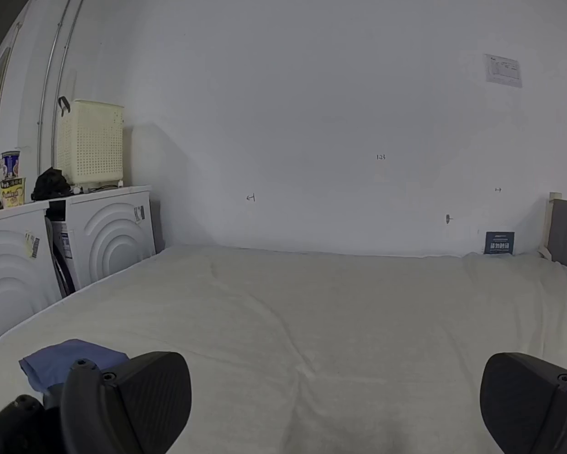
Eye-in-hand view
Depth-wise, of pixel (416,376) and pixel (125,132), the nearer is pixel (416,376).
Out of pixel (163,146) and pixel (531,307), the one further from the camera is pixel (163,146).
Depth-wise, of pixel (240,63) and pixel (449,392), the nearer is pixel (449,392).
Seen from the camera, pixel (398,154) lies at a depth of 1.089 m.
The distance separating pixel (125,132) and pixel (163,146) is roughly 0.414 m.
